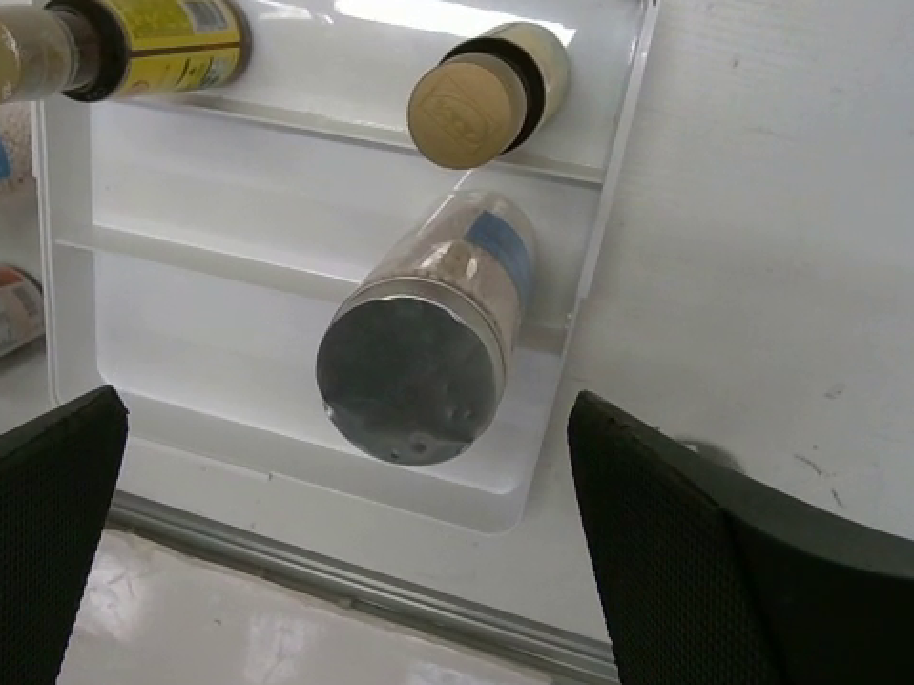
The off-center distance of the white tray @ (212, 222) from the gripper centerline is 8.1 cm to the left.
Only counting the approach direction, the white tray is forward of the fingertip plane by 20.8 cm.
